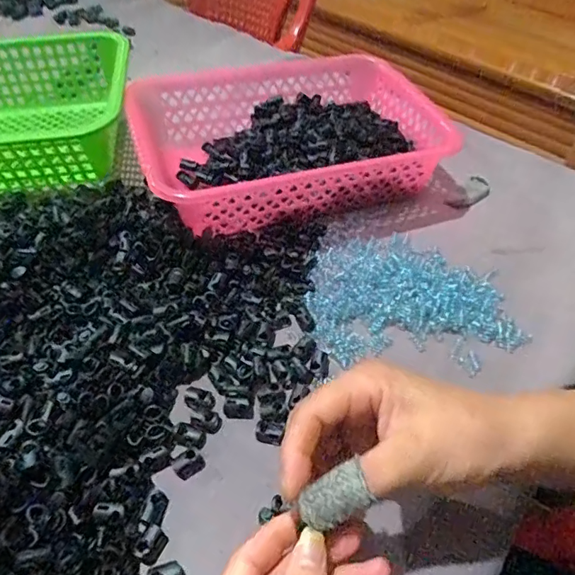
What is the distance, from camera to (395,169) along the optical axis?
0.474 m

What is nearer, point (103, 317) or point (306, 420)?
point (306, 420)

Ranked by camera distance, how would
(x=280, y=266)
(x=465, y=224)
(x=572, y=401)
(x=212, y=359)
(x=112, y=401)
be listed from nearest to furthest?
(x=572, y=401), (x=112, y=401), (x=212, y=359), (x=280, y=266), (x=465, y=224)

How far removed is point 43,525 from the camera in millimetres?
279

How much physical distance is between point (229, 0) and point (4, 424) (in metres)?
1.005

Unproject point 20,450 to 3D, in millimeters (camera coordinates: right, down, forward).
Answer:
(-162, 99, 299)

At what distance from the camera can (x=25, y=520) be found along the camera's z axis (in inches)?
10.88

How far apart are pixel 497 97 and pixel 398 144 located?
3.075ft

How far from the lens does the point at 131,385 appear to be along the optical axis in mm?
354

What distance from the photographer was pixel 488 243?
0.487 m

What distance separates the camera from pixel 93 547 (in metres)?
0.284

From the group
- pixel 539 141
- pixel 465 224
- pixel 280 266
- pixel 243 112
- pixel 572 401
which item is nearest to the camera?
pixel 572 401

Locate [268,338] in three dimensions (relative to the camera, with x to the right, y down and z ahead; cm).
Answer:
(-1.5, 4.2, 40.5)

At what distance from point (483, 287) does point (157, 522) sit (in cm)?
32.6

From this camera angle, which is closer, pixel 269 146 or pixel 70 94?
pixel 269 146

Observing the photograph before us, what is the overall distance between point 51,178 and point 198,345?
271 millimetres

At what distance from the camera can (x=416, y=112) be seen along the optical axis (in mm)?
541

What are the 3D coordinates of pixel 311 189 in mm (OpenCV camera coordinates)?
(23, -92, 461)

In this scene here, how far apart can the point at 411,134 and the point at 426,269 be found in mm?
174

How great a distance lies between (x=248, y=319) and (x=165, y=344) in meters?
0.072

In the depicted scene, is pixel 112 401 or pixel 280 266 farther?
pixel 280 266

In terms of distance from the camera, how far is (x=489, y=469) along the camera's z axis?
0.788 ft

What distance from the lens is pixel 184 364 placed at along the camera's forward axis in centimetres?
37.6
